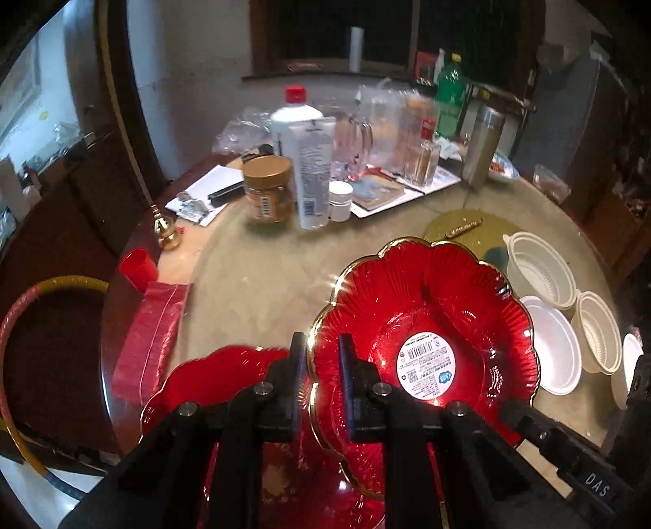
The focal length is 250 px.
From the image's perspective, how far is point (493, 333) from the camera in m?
0.155

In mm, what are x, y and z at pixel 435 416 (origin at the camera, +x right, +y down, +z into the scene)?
(38, 47, 68)

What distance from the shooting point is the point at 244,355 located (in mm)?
192

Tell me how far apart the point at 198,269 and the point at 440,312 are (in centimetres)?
32.3

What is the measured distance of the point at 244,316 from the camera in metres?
0.297

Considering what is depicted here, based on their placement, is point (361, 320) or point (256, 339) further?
point (256, 339)

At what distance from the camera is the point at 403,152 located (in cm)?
42.1

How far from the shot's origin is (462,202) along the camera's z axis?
0.449 m

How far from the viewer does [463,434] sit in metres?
0.053

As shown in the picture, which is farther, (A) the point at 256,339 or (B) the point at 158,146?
(B) the point at 158,146

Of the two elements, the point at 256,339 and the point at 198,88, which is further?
the point at 198,88

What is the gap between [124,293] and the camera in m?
0.314

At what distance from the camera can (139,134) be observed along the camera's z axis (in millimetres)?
1005

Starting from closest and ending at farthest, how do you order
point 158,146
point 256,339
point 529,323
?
point 529,323
point 256,339
point 158,146

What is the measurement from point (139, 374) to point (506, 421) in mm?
361

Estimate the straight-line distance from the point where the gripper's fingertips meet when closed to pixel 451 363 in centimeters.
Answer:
9.4

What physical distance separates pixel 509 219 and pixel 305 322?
19.62 inches

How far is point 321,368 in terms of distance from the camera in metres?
0.120

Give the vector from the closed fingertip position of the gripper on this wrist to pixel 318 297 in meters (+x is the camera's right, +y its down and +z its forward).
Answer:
(-0.005, -0.007, 0.187)

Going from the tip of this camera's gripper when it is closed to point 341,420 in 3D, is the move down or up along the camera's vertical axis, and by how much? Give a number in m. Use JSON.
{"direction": "down", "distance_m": 0.036}

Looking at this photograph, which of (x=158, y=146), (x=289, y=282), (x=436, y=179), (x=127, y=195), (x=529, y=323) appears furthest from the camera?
(x=158, y=146)

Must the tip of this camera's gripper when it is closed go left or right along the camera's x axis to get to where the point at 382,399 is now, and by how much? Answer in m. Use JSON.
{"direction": "right", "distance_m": 0.020}

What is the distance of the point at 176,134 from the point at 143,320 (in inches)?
63.06

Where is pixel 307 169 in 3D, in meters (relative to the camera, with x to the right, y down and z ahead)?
(-0.019, -0.129, 0.287)

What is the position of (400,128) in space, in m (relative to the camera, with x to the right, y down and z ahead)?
(0.142, -0.268, 0.386)

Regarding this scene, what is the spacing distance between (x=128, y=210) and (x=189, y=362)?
1339 millimetres

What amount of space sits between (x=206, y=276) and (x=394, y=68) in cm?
161.1
